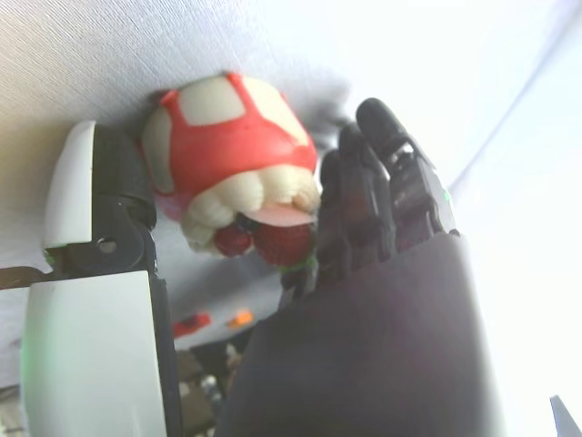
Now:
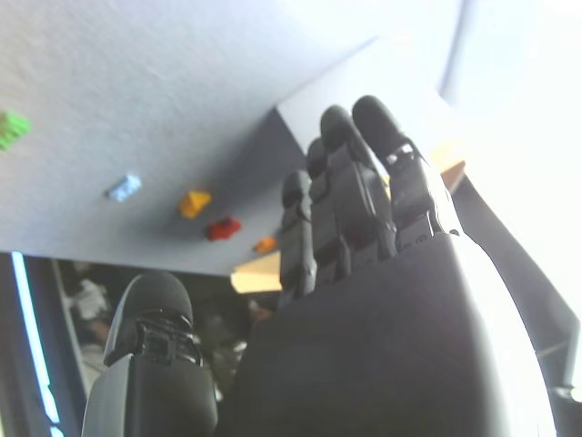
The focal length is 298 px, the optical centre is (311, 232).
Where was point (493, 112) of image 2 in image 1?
[516, 220]
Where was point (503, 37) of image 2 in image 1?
[546, 154]
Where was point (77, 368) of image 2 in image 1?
out of view
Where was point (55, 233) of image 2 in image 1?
out of view
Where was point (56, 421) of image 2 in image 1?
out of view
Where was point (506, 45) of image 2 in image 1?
[548, 162]
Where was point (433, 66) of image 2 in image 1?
[455, 167]
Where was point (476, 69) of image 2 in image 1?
[505, 176]
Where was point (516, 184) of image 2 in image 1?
[530, 292]
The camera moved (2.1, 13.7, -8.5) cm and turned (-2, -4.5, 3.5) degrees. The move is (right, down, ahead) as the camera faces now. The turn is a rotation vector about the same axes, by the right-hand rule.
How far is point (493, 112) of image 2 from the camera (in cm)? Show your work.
Same point in image 1: (516, 220)
Lens distortion: small
With the camera's turn undone = (516, 220) rotated by (2, 4.5, -3.5) degrees = (552, 194)
Shift in y = 194 - 112 = 82 px
Pixels from centre = 194 - 232 = -38 px
Depth = (focal length * move down - pixels from centre * move ahead) / shift = (298 * 13.7 - (-38) * (-8.5)) / 82 = (4082.6 - 323) / 82 = 3759.6 / 82 = 45.8 cm
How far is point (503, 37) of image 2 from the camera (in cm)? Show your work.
Same point in image 1: (546, 154)
Lens distortion: small
With the camera's turn undone = (546, 154) rotated by (2, 4.5, -3.5) degrees = (583, 121)
Shift in y = 121 - 37 = 84 px
Pixels from centre = 121 - 232 = -111 px
Depth = (focal length * move down - pixels from centre * move ahead) / shift = (298 * 13.7 - (-111) * (-8.5)) / 84 = (4082.6 - 943.5) / 84 = 3139.1 / 84 = 37.4 cm
